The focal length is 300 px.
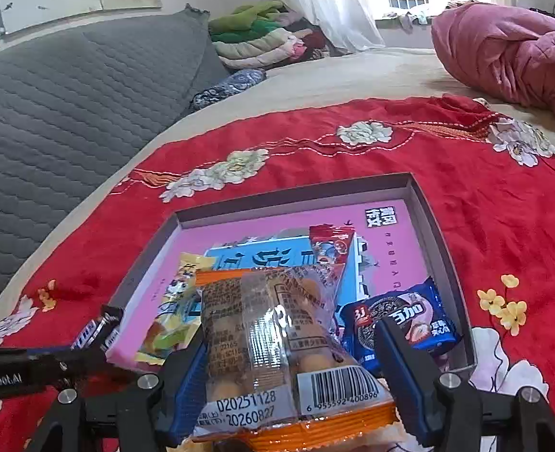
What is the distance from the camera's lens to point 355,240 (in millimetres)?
274

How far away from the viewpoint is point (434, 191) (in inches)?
11.68

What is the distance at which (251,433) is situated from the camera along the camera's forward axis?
7.6cm

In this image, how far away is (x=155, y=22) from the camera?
113.6 cm

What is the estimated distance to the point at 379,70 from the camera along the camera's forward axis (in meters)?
0.946

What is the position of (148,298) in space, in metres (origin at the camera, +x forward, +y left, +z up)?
(0.288, 0.139, -0.075)

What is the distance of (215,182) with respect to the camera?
0.477 metres

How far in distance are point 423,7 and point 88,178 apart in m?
3.365

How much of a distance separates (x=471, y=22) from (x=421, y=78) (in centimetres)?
30.6

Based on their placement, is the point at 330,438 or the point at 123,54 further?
the point at 123,54

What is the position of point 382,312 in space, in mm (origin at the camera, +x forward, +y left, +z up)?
(172, -66, -54)

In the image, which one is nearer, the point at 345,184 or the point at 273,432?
the point at 273,432

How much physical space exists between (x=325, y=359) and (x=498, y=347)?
14.6 centimetres

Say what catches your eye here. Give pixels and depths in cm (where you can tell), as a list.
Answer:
- red floral cloth (544,246): 18.3 cm
- grey quilted headboard (40,111)
- small blue biscuit packet (404,318): 16.2 cm
- beige bed (352,73)

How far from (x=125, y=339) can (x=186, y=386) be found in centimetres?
22.3

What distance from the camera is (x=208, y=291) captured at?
121 mm

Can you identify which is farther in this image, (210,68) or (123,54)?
(210,68)

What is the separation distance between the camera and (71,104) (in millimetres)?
684
